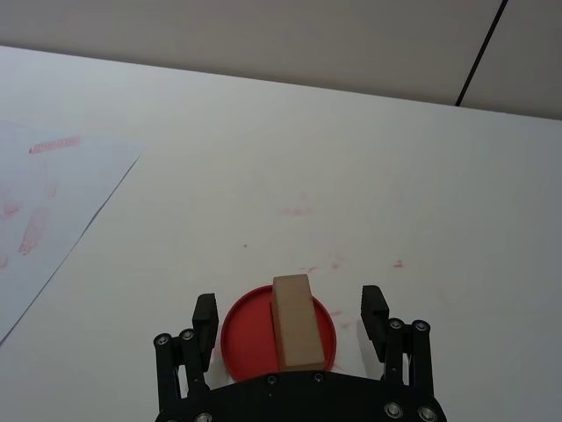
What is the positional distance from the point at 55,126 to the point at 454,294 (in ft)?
1.226

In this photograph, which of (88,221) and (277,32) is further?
(277,32)

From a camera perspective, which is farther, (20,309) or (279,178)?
(279,178)

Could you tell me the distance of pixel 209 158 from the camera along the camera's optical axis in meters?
0.309

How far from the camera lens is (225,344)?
7.70 inches

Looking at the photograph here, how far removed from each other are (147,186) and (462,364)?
10.11 inches

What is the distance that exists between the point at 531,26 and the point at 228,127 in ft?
0.932

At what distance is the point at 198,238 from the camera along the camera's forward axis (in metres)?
0.253

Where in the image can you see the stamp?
(294, 322)

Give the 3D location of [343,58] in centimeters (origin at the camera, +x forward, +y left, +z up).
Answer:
(35.9, -6.7, 15.9)

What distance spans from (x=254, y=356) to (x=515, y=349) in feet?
0.513

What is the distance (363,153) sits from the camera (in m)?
0.317

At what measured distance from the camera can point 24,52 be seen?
0.415 m

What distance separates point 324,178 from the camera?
29.6cm

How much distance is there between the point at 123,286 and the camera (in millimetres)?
227

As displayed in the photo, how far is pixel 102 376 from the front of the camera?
0.190m

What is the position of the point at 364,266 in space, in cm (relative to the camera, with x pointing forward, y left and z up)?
(24.1, -6.0, -3.9)
